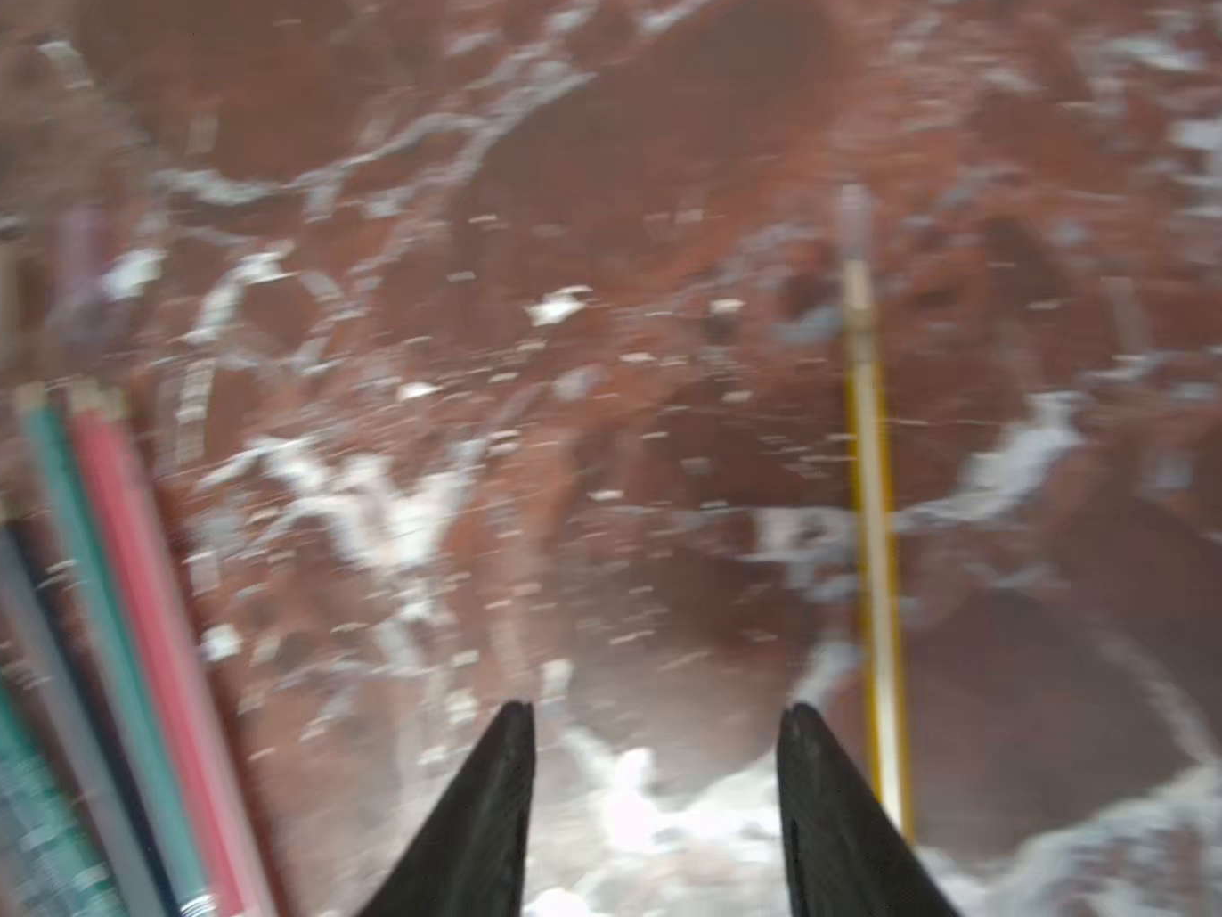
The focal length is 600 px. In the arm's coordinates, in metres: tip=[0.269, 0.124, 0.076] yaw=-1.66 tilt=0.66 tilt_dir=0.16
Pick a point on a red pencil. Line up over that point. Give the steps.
Red pencil: at (116, 480)
Where the gripper would land: (705, 633)
Error right in the picture ≈ -0.195 m
Error up in the picture ≈ 0.037 m
Picture right, in the arm's axes = (cos(yaw), sin(yaw)) = (cos(-1.66), sin(-1.66)) = (-0.089, -0.996)
Picture up, in the arm's axes = (-sin(yaw), cos(yaw)) = (0.996, -0.089)
Move = error right · picture right + error up · picture up = -0.195 · (-0.089, -0.996) + 0.037 · (0.996, -0.089) = (0.054, 0.191) m
Goal = tip + move = (0.269, 0.124) + (0.054, 0.191) = (0.323, 0.315) m
Length of the move = √(0.054² + 0.191²) = 0.198 m
Lined up before moving (within 0.02 m)? 0.198 ≥ 0.02, so no
